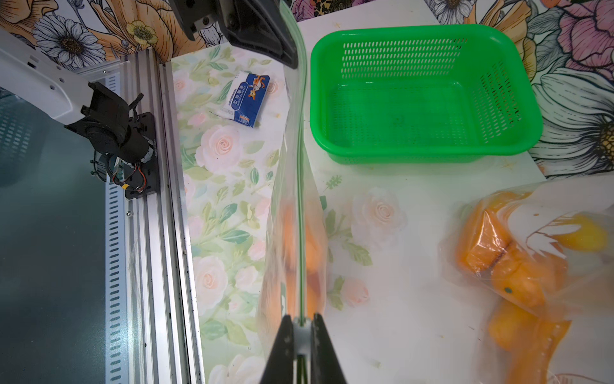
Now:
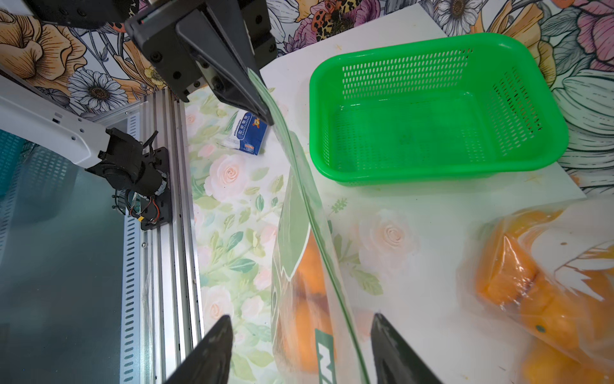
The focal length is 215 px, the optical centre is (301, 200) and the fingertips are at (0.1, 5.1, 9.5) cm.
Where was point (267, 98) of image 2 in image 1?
[296, 37]
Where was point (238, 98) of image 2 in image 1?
[256, 38]
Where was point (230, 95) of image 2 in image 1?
[246, 35]
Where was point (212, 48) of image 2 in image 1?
out of view
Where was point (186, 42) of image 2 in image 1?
out of view
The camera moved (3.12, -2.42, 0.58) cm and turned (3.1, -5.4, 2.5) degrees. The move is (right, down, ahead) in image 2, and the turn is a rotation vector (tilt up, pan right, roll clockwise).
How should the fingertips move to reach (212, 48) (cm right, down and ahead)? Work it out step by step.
Same point in image 1: out of view, so can't triangulate
Estimated depth ≈ 14.8 cm
Right of the camera ≈ -6.1 cm
Down from the camera ≈ -9.8 cm
From the fingertips = (right, down, depth) - fingertips = (-6.1, -9.8, 14.8) - (0.1, 5.1, 9.5) = (-6.2, -14.9, 5.3) cm
If I closed now, would that point be between the fingertips? no
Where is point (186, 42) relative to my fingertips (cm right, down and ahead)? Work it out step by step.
Same point in image 1: out of view, so can't triangulate
Estimated depth ≈ 14.7 cm
Right of the camera ≈ -7.9 cm
Down from the camera ≈ -10.1 cm
From the fingertips = (right, down, depth) - fingertips = (-7.9, -10.1, 14.7) - (0.1, 5.1, 9.5) = (-8.0, -15.2, 5.2) cm
If I closed now, would that point be between the fingertips? no
